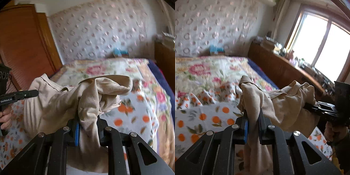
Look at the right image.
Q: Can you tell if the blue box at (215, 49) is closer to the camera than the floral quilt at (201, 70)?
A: no
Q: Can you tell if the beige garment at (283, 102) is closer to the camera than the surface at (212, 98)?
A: yes
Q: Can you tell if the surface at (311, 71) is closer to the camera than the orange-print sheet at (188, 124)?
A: no
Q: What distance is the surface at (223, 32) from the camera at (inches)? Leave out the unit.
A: 51.7
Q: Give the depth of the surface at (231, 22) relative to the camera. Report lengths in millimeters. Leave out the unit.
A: 1235
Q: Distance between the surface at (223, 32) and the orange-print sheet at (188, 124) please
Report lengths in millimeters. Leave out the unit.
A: 1812
